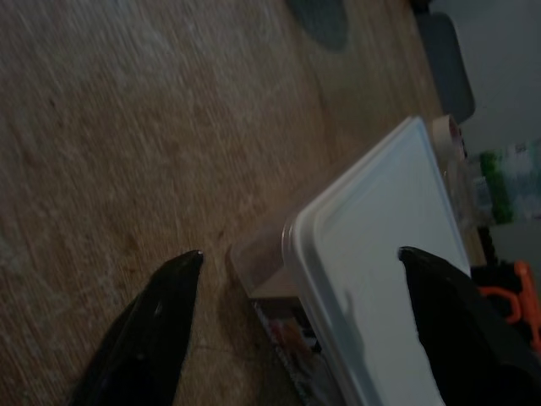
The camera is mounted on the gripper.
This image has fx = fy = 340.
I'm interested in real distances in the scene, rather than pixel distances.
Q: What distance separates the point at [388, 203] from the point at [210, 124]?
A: 9.1 centimeters
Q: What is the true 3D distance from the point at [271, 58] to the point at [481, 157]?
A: 27.0 centimeters
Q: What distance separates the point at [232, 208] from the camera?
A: 15.8 centimeters
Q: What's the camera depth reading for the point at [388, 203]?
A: 16.3 centimeters
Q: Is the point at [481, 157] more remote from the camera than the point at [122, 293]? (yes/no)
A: yes
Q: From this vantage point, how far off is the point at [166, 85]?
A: 14.4 centimeters
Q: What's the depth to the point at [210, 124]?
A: 15.9 centimeters
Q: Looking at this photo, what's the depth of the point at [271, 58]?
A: 21.5 centimeters
